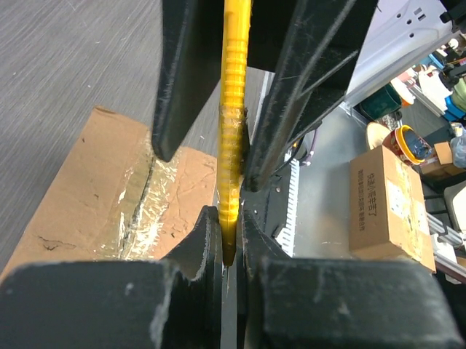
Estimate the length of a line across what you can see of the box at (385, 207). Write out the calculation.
Real span ≈ 17.0 cm
Endpoints: (350, 207), (424, 209)
Apparent span = √((424 − 350)² + (209 − 207)²) = 74 px
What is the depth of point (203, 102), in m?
0.139
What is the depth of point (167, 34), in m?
0.109
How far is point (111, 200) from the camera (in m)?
0.282
